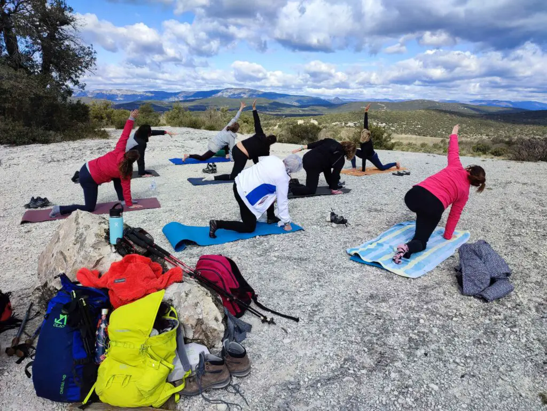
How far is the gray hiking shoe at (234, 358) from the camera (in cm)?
268.8
